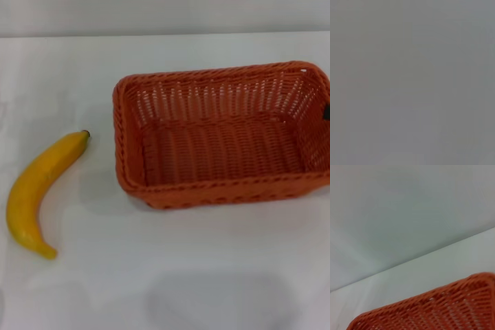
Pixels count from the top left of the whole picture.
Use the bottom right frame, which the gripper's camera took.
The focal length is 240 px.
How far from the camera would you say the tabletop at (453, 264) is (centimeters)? Roughly 48.2 cm.
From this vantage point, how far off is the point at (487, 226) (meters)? Roughly 0.489 m from the viewpoint.
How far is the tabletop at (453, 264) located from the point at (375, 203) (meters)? Somewhere around 0.200 m.
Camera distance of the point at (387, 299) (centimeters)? It's roughly 57.1 cm from the lens.
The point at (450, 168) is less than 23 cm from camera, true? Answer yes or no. No.
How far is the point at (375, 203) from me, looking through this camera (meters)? I'd say 0.501 m.
